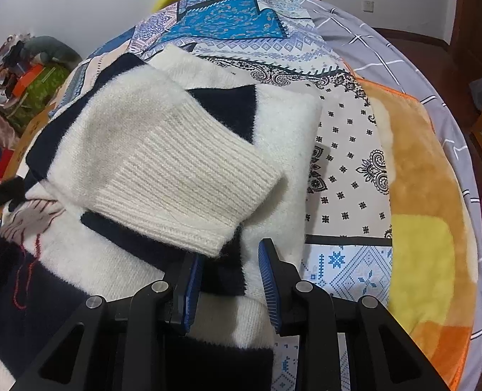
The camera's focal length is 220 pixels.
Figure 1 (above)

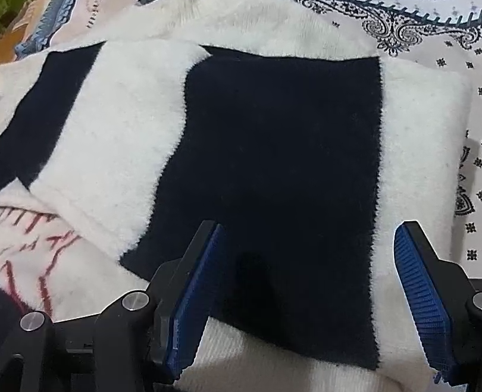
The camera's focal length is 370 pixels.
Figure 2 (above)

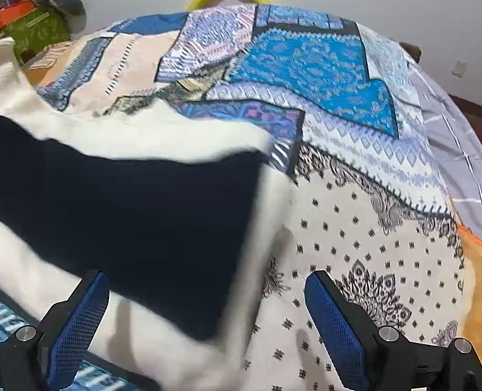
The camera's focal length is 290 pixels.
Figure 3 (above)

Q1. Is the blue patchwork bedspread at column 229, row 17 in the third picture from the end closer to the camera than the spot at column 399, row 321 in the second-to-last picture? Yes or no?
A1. no

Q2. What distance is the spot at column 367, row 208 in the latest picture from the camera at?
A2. roughly 0.258 metres

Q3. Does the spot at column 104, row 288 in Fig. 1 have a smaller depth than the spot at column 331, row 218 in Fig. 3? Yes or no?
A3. yes

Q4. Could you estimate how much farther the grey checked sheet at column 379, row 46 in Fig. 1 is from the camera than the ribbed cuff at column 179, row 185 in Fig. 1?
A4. roughly 0.167 metres

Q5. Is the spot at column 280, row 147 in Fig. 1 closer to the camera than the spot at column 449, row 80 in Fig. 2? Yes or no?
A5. yes

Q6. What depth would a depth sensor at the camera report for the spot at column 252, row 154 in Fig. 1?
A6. roughly 0.109 metres

